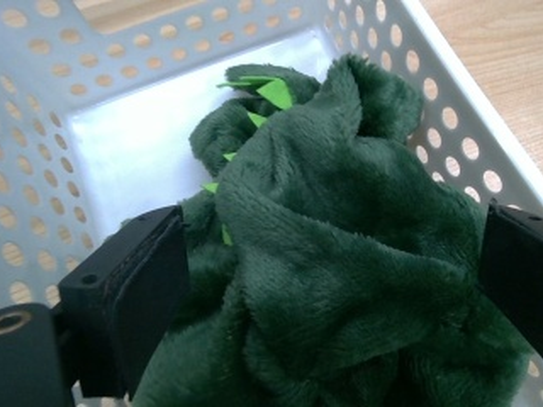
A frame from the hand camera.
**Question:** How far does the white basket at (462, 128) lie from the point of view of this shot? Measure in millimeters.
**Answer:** approximately 128 millimeters

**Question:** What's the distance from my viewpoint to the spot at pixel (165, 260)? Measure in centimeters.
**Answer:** approximately 8.4 centimeters

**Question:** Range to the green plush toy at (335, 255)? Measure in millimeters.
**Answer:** approximately 97 millimeters

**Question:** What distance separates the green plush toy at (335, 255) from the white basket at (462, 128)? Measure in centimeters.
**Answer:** approximately 7.3 centimeters

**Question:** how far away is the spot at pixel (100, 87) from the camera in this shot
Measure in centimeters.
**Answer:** approximately 20.5 centimeters

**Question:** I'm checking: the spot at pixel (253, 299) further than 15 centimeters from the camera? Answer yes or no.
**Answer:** no

